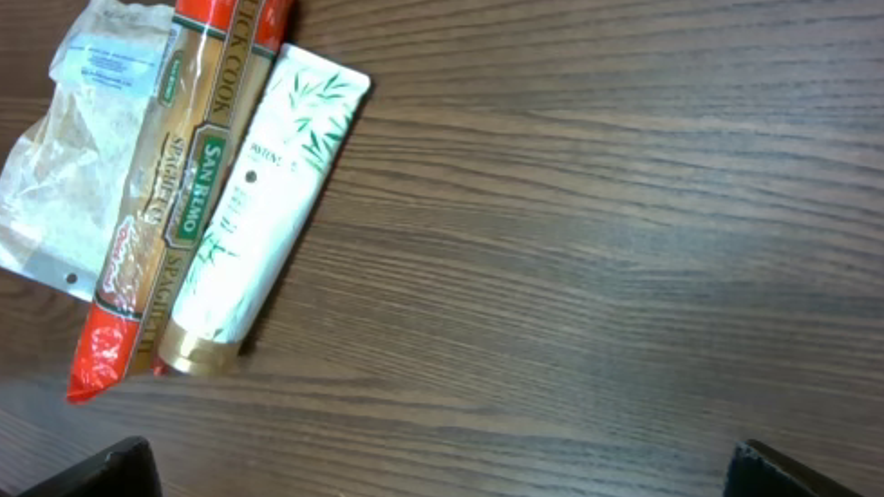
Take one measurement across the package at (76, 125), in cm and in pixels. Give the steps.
Real span: about 21.2 cm
Opposite edges: (25, 275), (119, 3)
Span in the image = sqrt((119 - 25)^2 + (275 - 3)^2) = 288 px
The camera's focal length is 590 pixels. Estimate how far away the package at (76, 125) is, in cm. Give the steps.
Depth = focal length * real span / span in the image = 590 * 21.2 / 288 = 43.4 cm
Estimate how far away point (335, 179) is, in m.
0.37
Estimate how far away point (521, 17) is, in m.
0.32
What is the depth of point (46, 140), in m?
0.42
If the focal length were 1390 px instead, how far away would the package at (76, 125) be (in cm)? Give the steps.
Depth = focal length * real span / span in the image = 1390 * 21.2 / 288 = 102.3 cm
